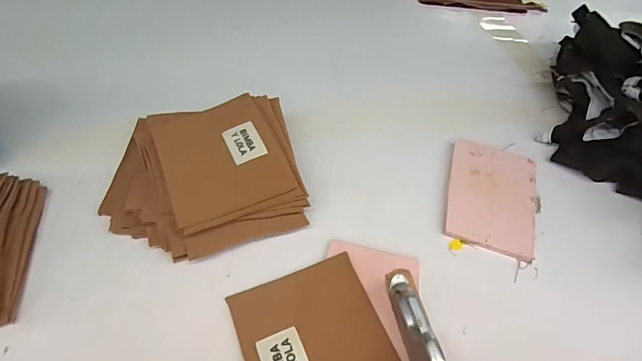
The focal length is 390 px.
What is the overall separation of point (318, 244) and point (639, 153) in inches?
17.40

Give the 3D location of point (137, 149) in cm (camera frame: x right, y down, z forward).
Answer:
(-24.0, -4.1, 50.9)

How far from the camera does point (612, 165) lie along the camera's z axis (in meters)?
0.541

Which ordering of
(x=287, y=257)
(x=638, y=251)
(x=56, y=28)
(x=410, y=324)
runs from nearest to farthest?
(x=410, y=324)
(x=287, y=257)
(x=638, y=251)
(x=56, y=28)

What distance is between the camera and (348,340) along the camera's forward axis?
38.0 cm

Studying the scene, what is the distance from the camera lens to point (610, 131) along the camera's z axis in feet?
1.845

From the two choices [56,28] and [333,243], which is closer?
[333,243]

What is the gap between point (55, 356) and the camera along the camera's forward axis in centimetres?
36.5

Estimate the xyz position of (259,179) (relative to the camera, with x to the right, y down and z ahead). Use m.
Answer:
(-0.072, -0.001, 0.457)

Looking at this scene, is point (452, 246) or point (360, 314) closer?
point (360, 314)

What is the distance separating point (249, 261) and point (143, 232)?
129 millimetres

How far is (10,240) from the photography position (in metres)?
0.414

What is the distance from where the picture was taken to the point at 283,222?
1.489ft

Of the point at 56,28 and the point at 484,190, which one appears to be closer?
the point at 484,190

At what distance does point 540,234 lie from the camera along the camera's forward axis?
0.487 metres

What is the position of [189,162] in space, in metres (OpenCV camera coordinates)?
(-0.155, -0.021, 0.459)

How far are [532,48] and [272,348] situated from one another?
30.83 inches

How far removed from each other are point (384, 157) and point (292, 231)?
17.2cm

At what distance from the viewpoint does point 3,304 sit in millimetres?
375

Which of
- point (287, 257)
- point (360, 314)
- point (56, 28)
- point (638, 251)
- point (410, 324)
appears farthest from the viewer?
point (56, 28)

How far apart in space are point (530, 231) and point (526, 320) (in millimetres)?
115

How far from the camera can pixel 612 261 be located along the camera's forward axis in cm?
46.9

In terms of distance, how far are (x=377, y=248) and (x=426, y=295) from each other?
75 mm
